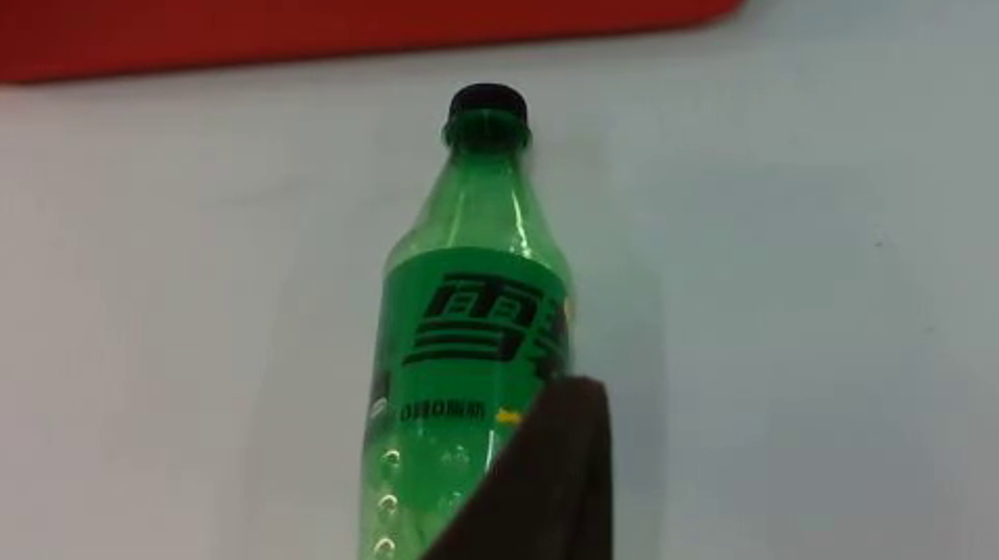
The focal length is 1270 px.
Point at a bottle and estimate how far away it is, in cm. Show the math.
Location: (473, 314)
Edge pixels: (378, 326), (567, 349)
Size in the image = sqrt((567 - 378)**2 + (349 - 326)**2) = 190 px
Physical size ~ 5.7 cm
Depth = focal length * physical size / size in the image = 1270 * 5.7 / 190 = 38.1 cm
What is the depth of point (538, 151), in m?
0.492
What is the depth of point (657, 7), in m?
0.535
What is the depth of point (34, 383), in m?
0.438
